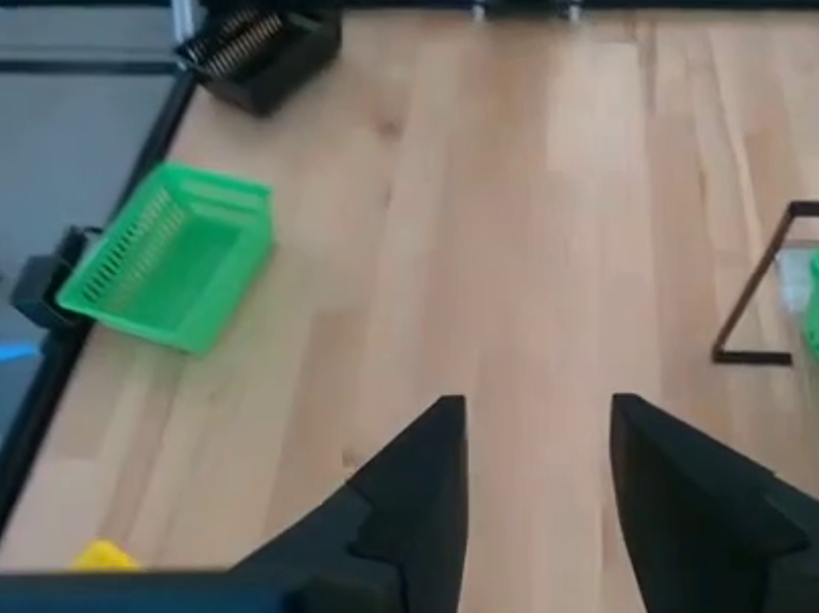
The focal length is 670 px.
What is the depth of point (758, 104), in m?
0.66
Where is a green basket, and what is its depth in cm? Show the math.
Position in the image: (161, 277)
Edge pixels: (116, 219), (241, 292)
Size in pixels = √((241 − 116)² + (292 − 219)²) = 145 px
Real size ≈ 12.3 cm
Distance from the camera = focal length × real size / size in pixels = 670 × 12.3 / 145 = 56.8 cm
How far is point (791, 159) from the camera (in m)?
0.62
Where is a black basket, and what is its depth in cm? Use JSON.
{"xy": [261, 45], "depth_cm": 72.5}
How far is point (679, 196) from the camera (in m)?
0.60
